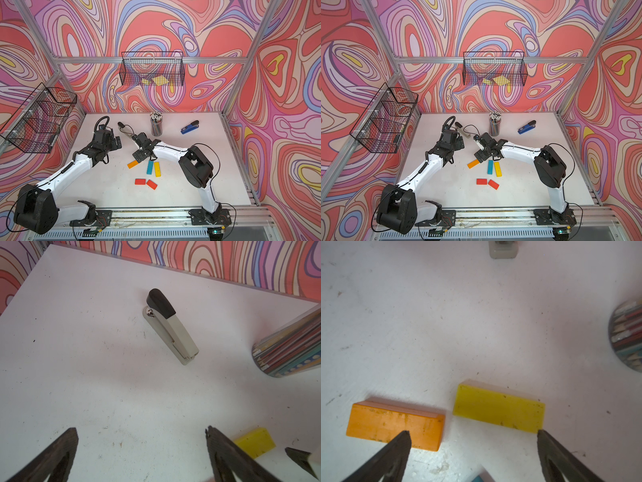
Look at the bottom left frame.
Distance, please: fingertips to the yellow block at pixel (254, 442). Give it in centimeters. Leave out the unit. 23.8
